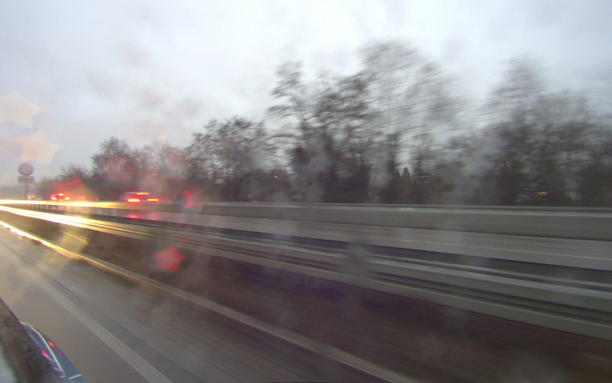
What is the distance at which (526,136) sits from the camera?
627 inches

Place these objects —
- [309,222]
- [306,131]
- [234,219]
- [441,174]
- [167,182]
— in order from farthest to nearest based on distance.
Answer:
[167,182]
[306,131]
[441,174]
[234,219]
[309,222]

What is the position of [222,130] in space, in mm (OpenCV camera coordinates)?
(-9172, -6757, 36880)

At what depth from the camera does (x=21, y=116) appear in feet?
63.0

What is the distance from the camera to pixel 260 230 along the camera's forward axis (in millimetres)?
11896

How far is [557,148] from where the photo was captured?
1520cm

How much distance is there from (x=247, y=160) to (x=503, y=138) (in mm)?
20507

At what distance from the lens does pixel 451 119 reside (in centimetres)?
1787

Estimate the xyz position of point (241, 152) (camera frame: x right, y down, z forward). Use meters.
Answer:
(-6.05, -3.75, 31.91)

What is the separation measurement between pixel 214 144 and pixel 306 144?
36.7 ft

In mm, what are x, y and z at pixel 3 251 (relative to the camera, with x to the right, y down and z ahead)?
(-8289, 1642, 8852)

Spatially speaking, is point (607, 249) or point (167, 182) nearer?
point (607, 249)

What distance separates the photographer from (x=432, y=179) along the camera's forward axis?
70.3ft

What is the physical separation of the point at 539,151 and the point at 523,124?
6.04ft

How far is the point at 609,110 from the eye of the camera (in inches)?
534

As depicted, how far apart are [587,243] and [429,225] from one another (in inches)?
45.2

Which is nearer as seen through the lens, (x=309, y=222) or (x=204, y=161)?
(x=309, y=222)

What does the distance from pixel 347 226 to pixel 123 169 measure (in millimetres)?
67402

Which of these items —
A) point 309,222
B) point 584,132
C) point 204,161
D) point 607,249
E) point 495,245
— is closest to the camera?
point 607,249

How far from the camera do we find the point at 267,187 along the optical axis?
31.0 metres

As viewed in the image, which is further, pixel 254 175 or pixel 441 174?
pixel 254 175

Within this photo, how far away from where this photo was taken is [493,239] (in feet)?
9.05

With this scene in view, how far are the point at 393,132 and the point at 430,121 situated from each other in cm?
291
